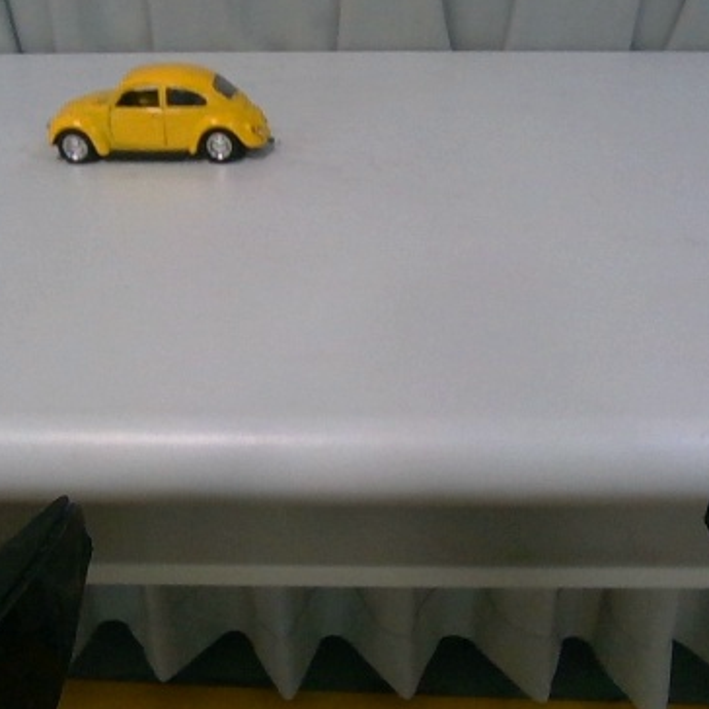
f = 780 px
- To grab the yellow beetle toy @ (160, 113), do I steer left or right?
- Hmm, left.
